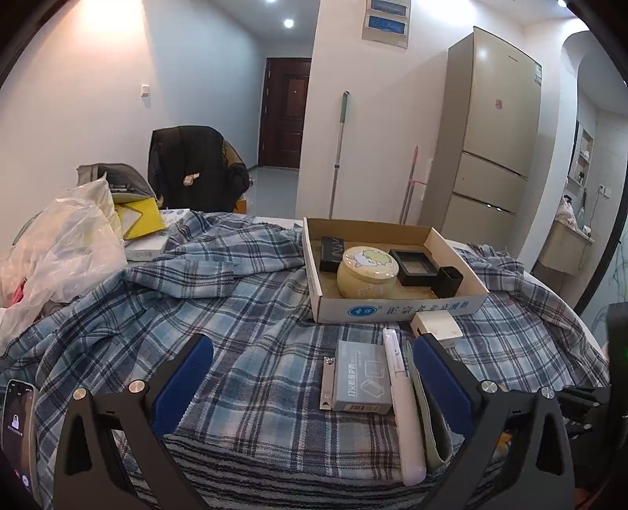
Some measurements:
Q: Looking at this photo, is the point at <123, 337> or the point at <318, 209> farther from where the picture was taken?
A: point at <318, 209>
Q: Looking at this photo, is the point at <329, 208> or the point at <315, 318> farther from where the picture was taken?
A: point at <329, 208>
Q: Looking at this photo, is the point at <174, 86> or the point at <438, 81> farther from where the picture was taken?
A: point at <174, 86>
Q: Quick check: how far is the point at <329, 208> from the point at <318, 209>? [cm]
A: 8.4
